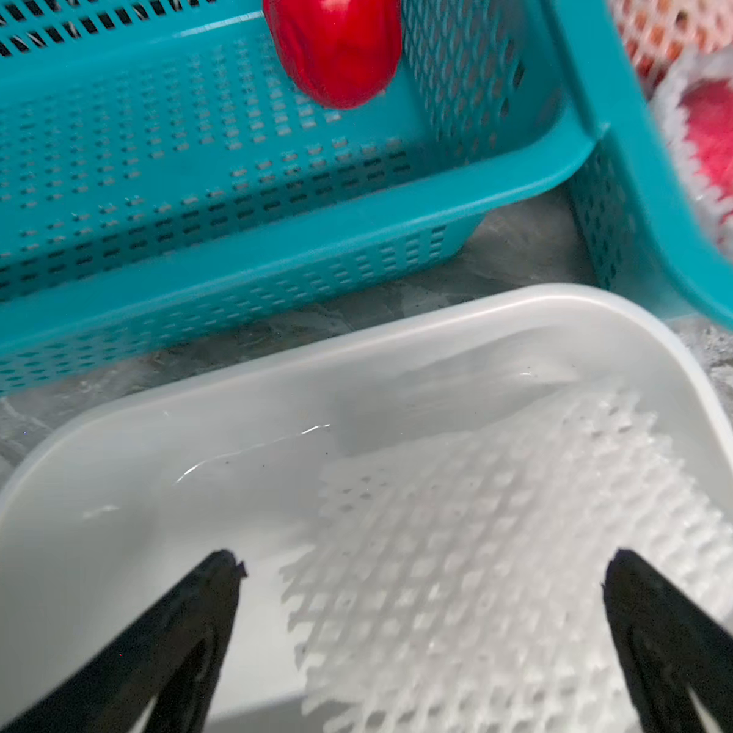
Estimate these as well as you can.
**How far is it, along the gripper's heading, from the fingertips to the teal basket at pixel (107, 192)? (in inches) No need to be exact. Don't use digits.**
Seven inches.

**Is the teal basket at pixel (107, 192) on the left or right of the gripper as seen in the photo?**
Left.

